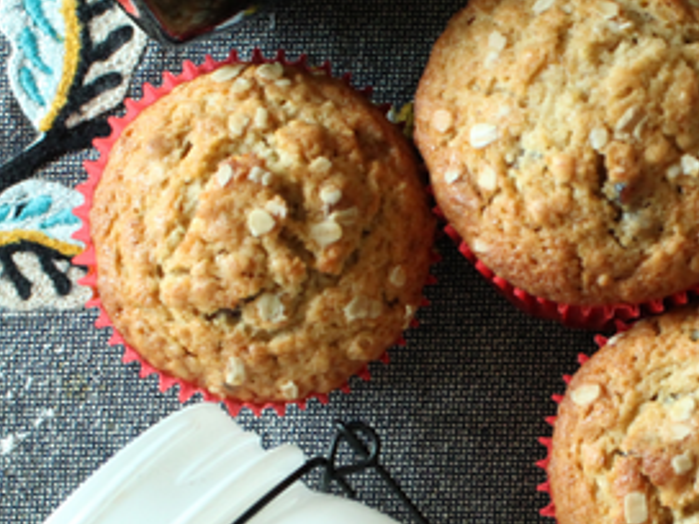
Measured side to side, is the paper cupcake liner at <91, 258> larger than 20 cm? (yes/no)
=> No
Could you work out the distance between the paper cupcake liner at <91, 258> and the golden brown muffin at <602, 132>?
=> 9.4 cm or so.
